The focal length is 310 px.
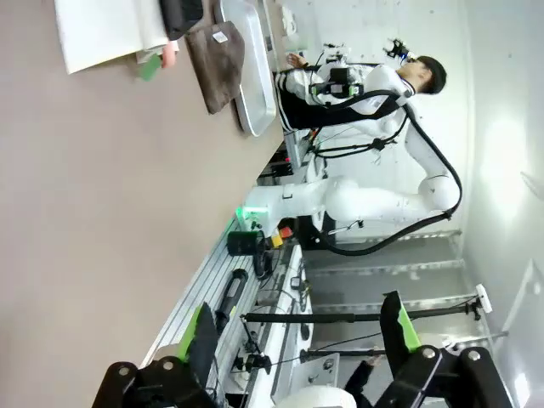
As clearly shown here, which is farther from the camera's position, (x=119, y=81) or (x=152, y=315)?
(x=152, y=315)

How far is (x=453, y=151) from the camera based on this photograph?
336.4 cm

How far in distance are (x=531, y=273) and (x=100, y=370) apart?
2897 mm

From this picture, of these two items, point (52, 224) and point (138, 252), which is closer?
point (52, 224)

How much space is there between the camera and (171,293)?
415 millimetres

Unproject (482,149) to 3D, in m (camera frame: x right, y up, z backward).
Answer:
(2.385, 0.674, -2.884)

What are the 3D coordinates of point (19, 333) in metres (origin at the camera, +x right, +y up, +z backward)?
(-0.214, -0.106, -0.182)

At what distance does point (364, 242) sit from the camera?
4111 mm

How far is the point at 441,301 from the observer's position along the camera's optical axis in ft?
9.74

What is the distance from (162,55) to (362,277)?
367.8cm

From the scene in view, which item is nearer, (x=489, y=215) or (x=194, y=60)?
(x=194, y=60)

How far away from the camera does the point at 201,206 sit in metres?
0.52

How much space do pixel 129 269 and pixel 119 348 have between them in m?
0.10

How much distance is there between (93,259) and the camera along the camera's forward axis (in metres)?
0.28

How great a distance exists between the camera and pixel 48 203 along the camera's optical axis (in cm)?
23.3

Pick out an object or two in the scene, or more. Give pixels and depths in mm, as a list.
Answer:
- cloth [217,55]: 539 mm
- table [84,221]: 277 mm

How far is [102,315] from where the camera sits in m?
0.28

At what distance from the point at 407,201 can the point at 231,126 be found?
591 millimetres
